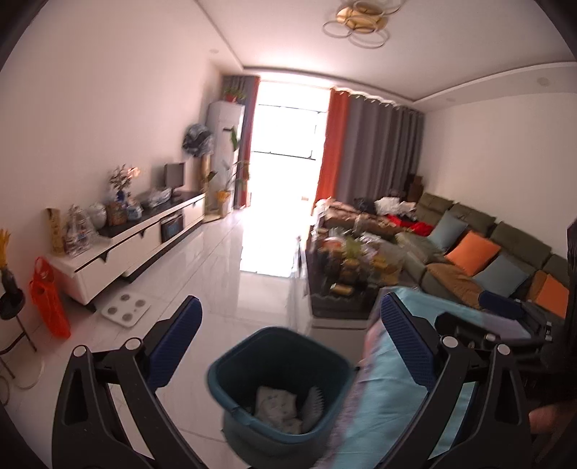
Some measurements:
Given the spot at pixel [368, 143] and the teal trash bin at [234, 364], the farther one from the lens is the spot at pixel [368, 143].
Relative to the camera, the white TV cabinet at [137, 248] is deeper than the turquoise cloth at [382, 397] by 1.20 m.
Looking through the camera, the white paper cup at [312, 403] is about 0.33 m away.
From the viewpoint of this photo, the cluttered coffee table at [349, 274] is 1.11 m away.
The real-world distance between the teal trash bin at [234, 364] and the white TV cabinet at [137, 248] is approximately 1.55 m.
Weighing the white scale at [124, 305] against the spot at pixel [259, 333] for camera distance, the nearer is the spot at pixel [259, 333].
